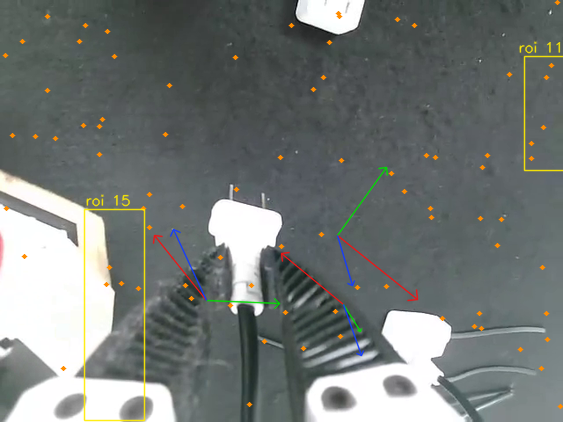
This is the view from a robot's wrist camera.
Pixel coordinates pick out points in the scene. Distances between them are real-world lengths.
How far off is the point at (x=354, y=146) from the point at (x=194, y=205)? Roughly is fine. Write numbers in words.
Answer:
Eleven centimetres
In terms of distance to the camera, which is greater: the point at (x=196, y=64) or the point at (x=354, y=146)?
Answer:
The point at (x=354, y=146)
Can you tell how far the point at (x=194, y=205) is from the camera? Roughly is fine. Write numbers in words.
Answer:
Twenty-three centimetres
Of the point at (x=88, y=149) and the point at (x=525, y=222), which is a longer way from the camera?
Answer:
The point at (x=525, y=222)
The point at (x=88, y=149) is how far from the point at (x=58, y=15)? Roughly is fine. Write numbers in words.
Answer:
Six centimetres
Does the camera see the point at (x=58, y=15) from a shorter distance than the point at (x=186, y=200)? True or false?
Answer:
True
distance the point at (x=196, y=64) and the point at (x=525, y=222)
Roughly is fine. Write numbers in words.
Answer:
Twenty-eight centimetres
